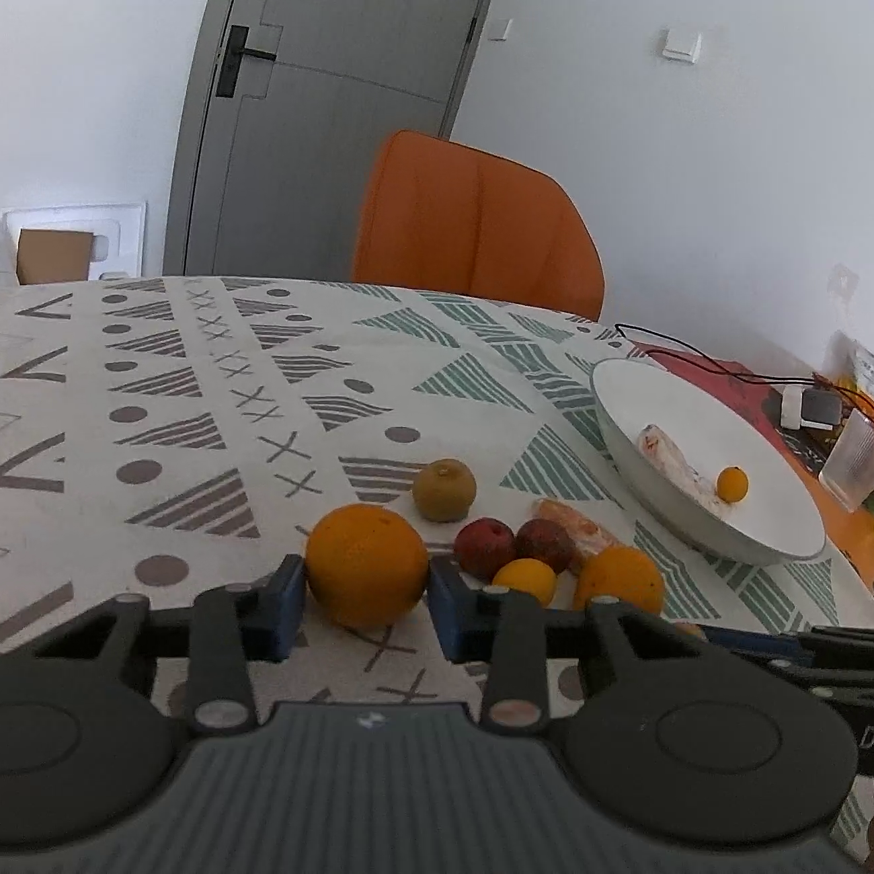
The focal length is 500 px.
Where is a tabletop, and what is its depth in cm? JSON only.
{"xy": [38, 417], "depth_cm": 19.7}
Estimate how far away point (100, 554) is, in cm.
15.3
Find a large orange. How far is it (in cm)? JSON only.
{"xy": [367, 565], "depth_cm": 13.9}
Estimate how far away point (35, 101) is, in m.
0.905
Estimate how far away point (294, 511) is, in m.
0.194
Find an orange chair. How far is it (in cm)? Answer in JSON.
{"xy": [475, 222], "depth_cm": 71.9}
